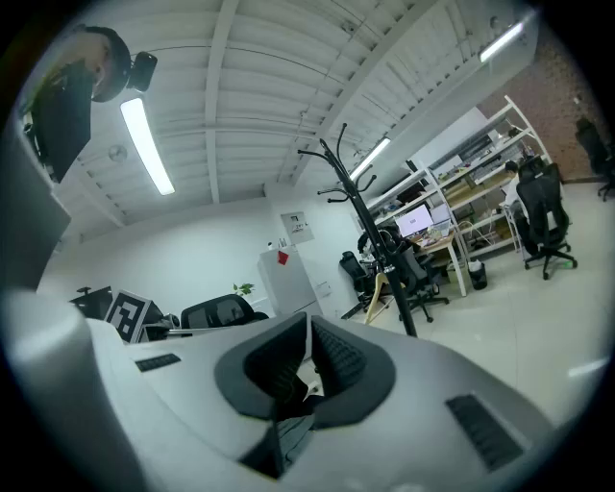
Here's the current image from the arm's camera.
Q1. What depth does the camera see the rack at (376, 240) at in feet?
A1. 2.0

